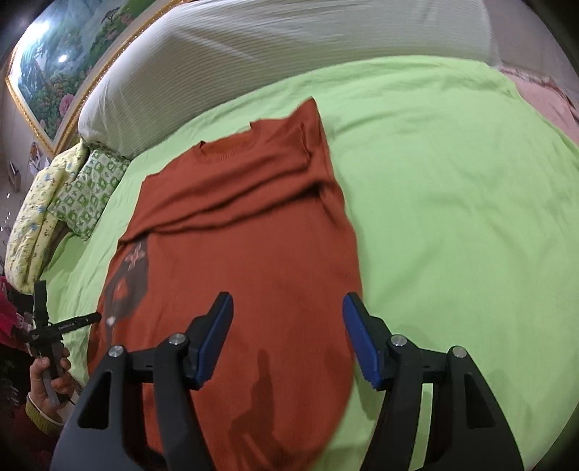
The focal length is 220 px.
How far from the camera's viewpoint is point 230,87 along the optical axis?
42.0 centimetres

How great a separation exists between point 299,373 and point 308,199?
160 millimetres

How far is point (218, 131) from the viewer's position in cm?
43.3

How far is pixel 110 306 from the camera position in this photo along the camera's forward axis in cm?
26.4

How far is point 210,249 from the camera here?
0.24 m

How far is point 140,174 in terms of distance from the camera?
1.675 ft

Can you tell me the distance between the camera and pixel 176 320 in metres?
0.20

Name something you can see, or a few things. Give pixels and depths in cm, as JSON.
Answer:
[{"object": "rust-red sweater", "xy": [253, 253], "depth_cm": 21.0}]

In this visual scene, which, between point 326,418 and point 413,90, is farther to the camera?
point 413,90

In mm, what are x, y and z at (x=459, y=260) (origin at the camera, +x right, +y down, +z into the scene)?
(130, 16, 129)

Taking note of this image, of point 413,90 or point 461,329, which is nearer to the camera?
point 461,329

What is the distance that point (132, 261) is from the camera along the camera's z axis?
304 millimetres

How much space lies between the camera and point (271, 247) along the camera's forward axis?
204 mm

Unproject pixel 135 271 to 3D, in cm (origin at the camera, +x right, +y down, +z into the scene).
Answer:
(-23.5, 5.1, 28.4)

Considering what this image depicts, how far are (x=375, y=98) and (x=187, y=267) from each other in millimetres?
376

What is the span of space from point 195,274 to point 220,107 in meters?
0.42

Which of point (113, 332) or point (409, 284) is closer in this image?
point (409, 284)
